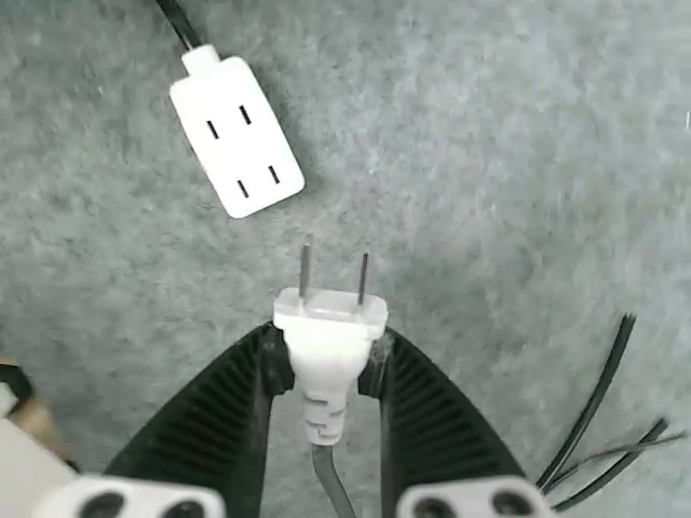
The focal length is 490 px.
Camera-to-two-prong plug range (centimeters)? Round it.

Somewhere near 11 cm.

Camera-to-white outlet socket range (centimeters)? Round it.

Somewhere near 17 cm.

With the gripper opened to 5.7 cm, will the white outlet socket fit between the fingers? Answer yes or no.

Yes.

